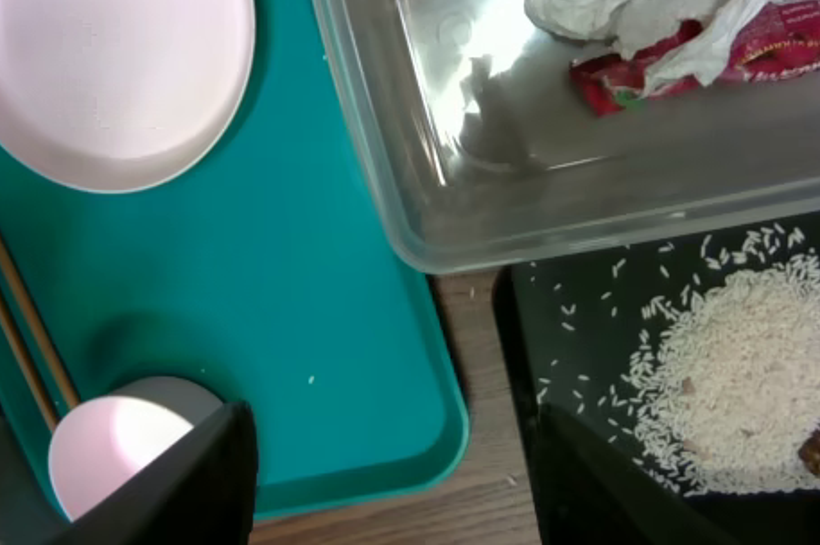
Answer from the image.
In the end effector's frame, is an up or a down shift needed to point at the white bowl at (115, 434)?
down
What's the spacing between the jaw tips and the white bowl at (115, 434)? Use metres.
approx. 0.343 metres
